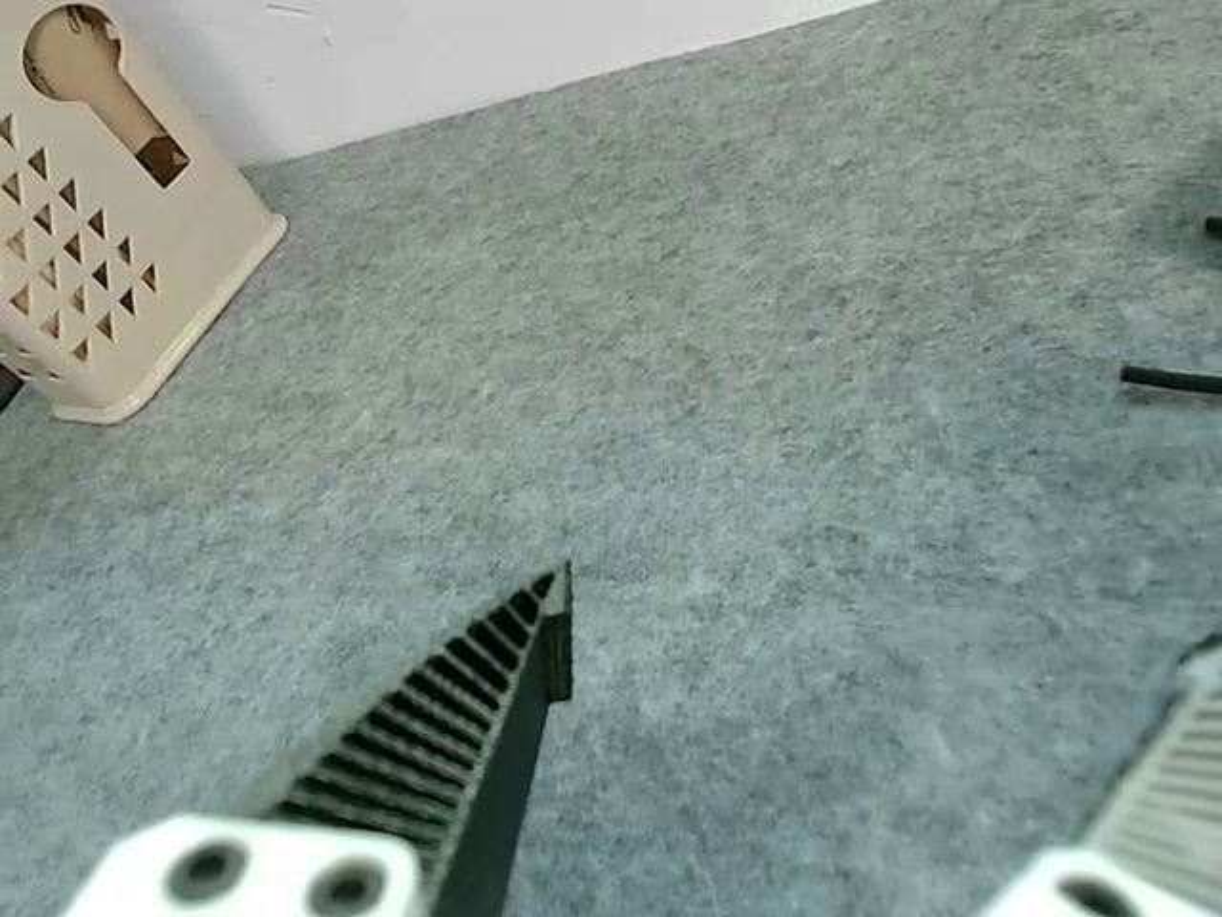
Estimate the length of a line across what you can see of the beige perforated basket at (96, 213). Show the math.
Actual size ~ 15.5 cm
Opposite edges: (144, 48), (144, 405)
Size in pixels = 405 - 48 = 357 px
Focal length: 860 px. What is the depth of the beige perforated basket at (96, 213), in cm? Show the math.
Distance = focal length * actual size / size in pixels = 860 * 15.5 / 357 = 37.3 cm
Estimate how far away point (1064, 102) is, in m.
0.286
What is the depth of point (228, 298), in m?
0.415
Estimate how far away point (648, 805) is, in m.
0.188
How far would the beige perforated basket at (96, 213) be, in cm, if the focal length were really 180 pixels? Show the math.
Distance = focal length * actual size / size in pixels = 180 * 15.5 / 357 = 7.8 cm
